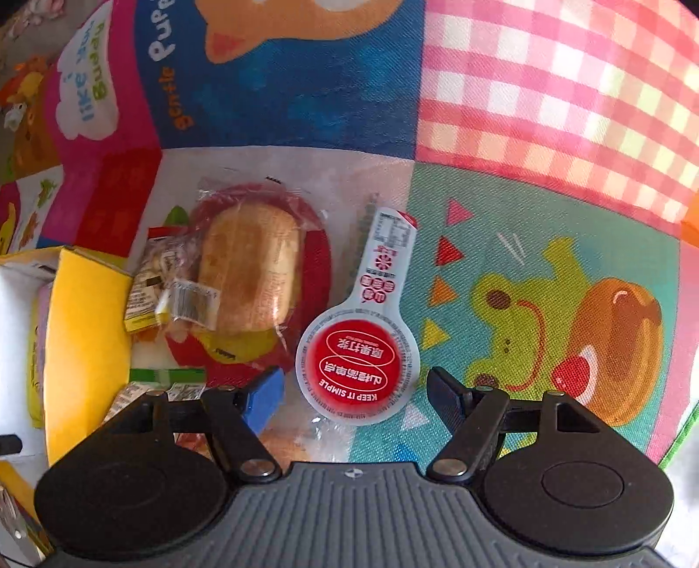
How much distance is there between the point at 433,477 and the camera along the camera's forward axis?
5.5cm

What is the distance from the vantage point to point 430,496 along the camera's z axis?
0.160 ft

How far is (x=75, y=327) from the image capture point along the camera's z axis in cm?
14.4

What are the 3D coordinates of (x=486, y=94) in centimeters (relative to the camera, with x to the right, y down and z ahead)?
(7.0, -10.7, 14.2)

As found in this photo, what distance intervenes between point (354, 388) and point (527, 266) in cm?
11.5

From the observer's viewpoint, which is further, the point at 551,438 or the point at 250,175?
the point at 250,175

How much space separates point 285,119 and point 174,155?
10.7 cm

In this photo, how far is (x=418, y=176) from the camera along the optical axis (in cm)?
18.3

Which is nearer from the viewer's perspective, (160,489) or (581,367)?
(160,489)

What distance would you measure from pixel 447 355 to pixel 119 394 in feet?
0.67

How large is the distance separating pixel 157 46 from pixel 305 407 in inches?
10.27

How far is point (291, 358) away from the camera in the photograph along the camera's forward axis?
0.584ft

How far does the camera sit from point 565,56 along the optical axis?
0.11 meters

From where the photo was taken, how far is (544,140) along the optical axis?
15.1cm

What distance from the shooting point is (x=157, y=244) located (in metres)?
0.19

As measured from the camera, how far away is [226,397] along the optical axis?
8.6 cm

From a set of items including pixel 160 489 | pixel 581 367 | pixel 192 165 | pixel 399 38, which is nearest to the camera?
pixel 160 489

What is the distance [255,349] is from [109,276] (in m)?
0.11

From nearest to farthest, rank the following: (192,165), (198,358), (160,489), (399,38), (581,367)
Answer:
1. (160,489)
2. (399,38)
3. (581,367)
4. (198,358)
5. (192,165)

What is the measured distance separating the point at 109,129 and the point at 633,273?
1.399 ft

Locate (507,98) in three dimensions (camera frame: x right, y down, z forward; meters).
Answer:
(0.082, -0.105, 0.140)

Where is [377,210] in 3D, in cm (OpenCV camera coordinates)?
(1.3, -4.7, 18.2)

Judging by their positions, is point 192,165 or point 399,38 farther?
point 192,165
